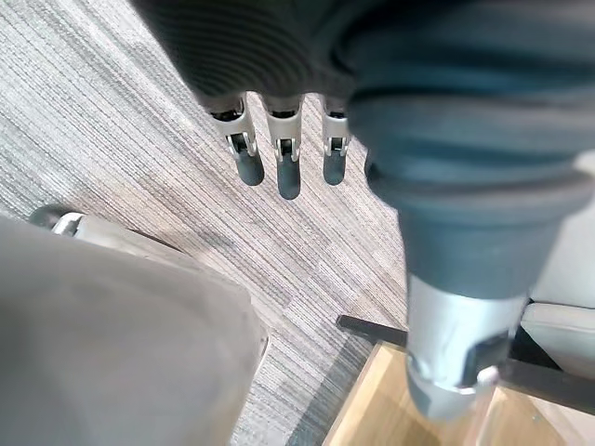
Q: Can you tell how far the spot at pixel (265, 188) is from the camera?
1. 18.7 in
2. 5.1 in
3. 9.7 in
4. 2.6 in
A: 1. 18.7 in
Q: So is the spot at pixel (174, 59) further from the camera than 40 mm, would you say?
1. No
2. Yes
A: 2. Yes
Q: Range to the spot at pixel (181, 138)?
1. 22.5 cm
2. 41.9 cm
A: 2. 41.9 cm
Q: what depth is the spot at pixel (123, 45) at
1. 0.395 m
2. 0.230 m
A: 1. 0.395 m
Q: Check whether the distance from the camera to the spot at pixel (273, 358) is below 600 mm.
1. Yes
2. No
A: 1. Yes
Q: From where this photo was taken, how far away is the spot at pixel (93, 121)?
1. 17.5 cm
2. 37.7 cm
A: 2. 37.7 cm
